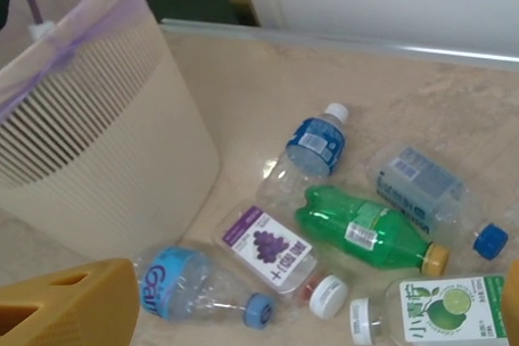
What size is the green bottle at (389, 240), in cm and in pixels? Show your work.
True size ≈ 15.2 cm
Edges: (306, 204), (445, 264)
Apparent size = √((445 − 306)² + (264 − 204)²) = 151 px
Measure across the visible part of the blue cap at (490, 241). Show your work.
True size ≈ 3.2 cm
Edges: (481, 255), (499, 228)
Apparent size = √((499 − 481)² + (255 − 228)²) = 32 px
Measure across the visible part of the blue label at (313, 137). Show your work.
True size ≈ 5.9 cm
Edges: (298, 128), (340, 154)
Apparent size = √((340 − 298)² + (154 − 128)²) = 49 px
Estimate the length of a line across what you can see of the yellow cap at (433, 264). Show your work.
True size ≈ 2.9 cm
Edges: (429, 276), (441, 246)
Apparent size = √((441 − 429)² + (276 − 246)²) = 32 px
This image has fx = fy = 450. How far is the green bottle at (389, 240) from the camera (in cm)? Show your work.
Distance = focal length × true size ÷ apparent size = 450 × 15.2 ÷ 151 = 45.3 cm
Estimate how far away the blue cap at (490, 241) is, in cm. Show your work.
Distance = focal length × true size ÷ apparent size = 450 × 3.2 ÷ 32 = 45.0 cm
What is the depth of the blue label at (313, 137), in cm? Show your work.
Distance = focal length × true size ÷ apparent size = 450 × 5.9 ÷ 49 = 54.2 cm
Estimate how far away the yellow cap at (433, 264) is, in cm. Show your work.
Distance = focal length × true size ÷ apparent size = 450 × 2.9 ÷ 32 = 40.8 cm
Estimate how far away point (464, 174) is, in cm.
52.3
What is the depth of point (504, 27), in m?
0.68
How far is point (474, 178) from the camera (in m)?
0.52
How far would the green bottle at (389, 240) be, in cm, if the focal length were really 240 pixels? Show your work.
Distance = focal length × true size ÷ apparent size = 240 × 15.2 ÷ 151 = 24.2 cm
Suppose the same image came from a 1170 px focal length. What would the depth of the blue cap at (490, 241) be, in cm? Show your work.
Distance = focal length × true size ÷ apparent size = 1170 × 3.2 ÷ 32 = 117.0 cm
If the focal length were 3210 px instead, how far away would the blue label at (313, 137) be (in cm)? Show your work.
Distance = focal length × true size ÷ apparent size = 3210 × 5.9 ÷ 49 = 386.5 cm
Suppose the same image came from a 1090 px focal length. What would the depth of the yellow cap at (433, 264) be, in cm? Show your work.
Distance = focal length × true size ÷ apparent size = 1090 × 2.9 ÷ 32 = 98.8 cm
